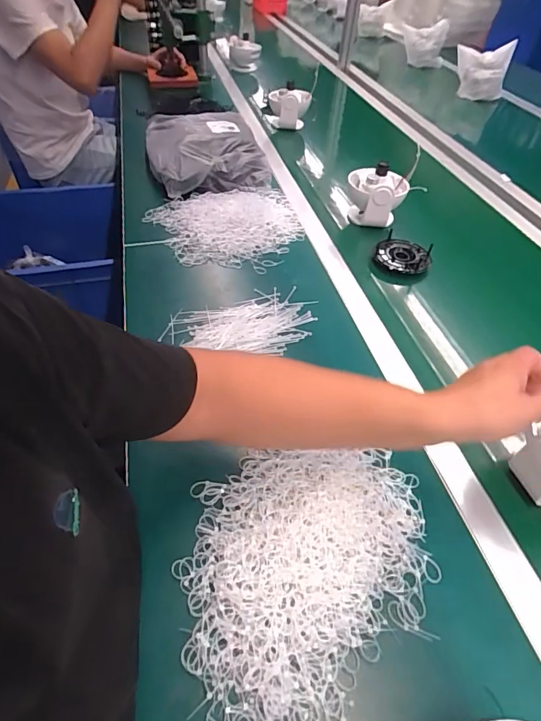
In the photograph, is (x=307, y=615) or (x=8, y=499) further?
(x=307, y=615)

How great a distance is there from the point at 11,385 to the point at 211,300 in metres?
0.462

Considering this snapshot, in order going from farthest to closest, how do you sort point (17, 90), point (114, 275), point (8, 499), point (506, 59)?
point (506, 59)
point (17, 90)
point (114, 275)
point (8, 499)

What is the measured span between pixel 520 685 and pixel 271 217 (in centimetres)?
73.3

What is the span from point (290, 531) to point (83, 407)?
0.237 meters

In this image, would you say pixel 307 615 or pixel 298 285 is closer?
pixel 307 615

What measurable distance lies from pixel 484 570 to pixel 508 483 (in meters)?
0.124

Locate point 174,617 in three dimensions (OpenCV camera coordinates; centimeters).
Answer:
(-8.7, 22.8, 39.3)

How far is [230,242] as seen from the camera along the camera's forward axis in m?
0.761

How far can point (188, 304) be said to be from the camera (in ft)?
2.164

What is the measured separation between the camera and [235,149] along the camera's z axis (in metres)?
0.901

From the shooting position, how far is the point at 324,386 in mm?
388

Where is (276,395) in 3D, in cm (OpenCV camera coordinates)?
(0.5, 3.0, 38.4)

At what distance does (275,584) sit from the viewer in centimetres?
39.2

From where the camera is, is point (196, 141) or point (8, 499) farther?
point (196, 141)

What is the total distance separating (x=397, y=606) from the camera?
40.7 centimetres

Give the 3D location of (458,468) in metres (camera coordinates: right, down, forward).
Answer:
(0.248, 0.140, 0.583)

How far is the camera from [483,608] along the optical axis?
405mm

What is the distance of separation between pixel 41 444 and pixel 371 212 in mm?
733

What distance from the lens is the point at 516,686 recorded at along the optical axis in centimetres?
36.7

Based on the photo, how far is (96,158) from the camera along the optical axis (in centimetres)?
127.8

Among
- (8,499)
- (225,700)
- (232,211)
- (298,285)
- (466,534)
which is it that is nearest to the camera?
(8,499)

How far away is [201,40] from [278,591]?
140.5 cm
